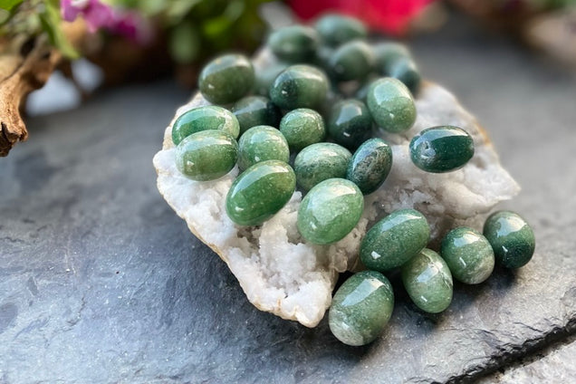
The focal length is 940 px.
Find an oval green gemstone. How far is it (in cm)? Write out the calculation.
Position in the image: (361, 308)
Edge pixels: (343, 342), (379, 273)
Span in the image = sqrt((379 - 343)^2 + (342 - 273)^2) = 78 px
Physical span ≈ 2.4 cm
Depth = focal length * physical span / span in the image = 940 * 2.4 / 78 = 28.9 cm
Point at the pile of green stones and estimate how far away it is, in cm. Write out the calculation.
Position in the image: (340, 164)
Edge pixels: (223, 55), (481, 281)
Span in the image = sqrt((481 - 223)^2 + (281 - 55)^2) = 343 px
Physical span ≈ 11.1 cm
Depth = focal length * physical span / span in the image = 940 * 11.1 / 343 = 30.4 cm
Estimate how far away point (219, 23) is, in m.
0.41
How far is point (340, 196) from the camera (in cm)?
29.0
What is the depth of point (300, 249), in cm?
29.6
